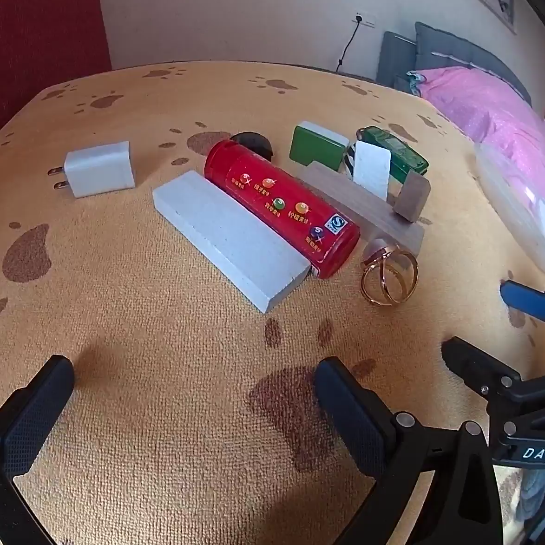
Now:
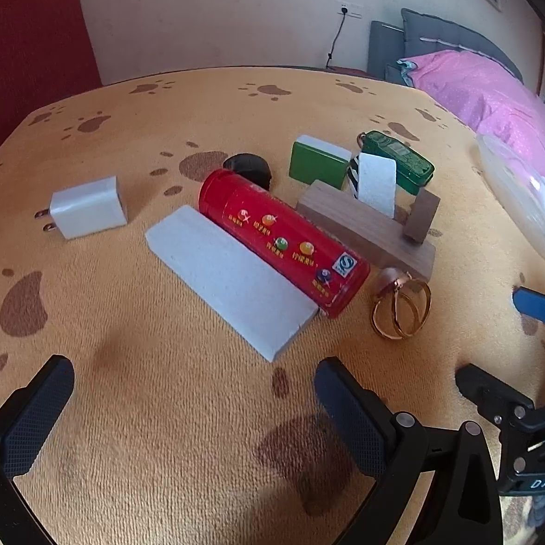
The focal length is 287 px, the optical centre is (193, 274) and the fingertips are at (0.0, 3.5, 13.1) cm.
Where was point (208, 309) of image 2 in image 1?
[207, 262]
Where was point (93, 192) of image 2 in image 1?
[106, 152]
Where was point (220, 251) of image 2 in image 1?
[222, 209]
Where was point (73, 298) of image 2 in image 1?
[78, 248]
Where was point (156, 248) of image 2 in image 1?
[161, 207]
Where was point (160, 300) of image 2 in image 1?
[162, 252]
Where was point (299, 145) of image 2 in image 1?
[301, 129]
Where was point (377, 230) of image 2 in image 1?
[369, 207]
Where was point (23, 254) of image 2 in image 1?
[32, 209]
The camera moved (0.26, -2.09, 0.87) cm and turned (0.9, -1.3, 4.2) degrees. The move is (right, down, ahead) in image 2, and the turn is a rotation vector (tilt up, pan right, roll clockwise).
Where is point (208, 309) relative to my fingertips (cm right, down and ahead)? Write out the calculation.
Same point in image 1: (207, 262)
Lens distortion: small
Without the rotation = (207, 262) rotated by (-0.9, 1.3, -4.2) degrees = (213, 265)
Parallax in y = 265 - 309 = -44 px
Pixels from centre = 265 - 274 = -9 px
Depth = (focal length * move down - pixels from centre * move ahead) / parallax = (287 * (-2.09) - (-9) * 0.87) / (-44) = (-599.83 - (-7.83)) / (-44) = -592 / (-44) = 13.5 cm
Right of the camera = (x - centre x) * depth / focal length = (208 - 193) * 13.5 / 287 = 0.7 cm
Down from the camera = (y - centre y) * depth / focal length = (309 - 274) * 13.5 / 287 = 1.6 cm
From the fingertips = (right, down, depth) - fingertips = (0.7, 1.6, 13.5) - (0.0, 3.5, 13.1) = (0.7, -1.9, 0.4) cm
Between the fingers? maybe
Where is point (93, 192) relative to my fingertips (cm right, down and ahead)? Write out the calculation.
Same point in image 1: (106, 152)
Lens distortion: too large to triangulate
Estimated depth ≈ 15.3 cm
Right of the camera ≈ -5.8 cm
Down from the camera ≈ -4.7 cm
From the fingertips = (right, down, depth) - fingertips = (-5.8, -4.7, 15.3) - (0.0, 3.5, 13.1) = (-5.8, -8.2, 2.2) cm
Between the fingers? no
